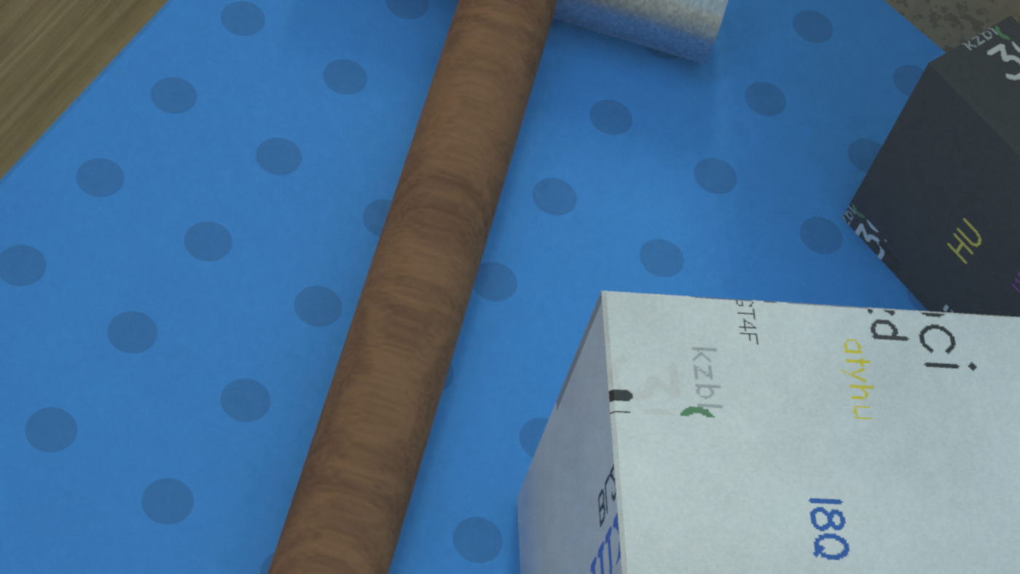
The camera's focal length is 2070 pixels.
(1) Farther one, the spot at (813, 403) or the spot at (576, 331)?
Solution: The spot at (576, 331)
(2) Can you tell how far the spot at (299, 84) is from the camera, in mm?
Solution: ~534 mm
(3) Given 200 mm, is the spot at (890, 354) nearer the camera than that? Return a boolean.
Solution: False
(4) camera to the spot at (173, 350) distance pls
Answer in mm.
Solution: ~485 mm
(5) distance camera the spot at (4, 249)
Answer in mm.
Solution: ~492 mm
(6) What is the distance between the camera and the spot at (554, 451), in mm?
Solution: ~440 mm
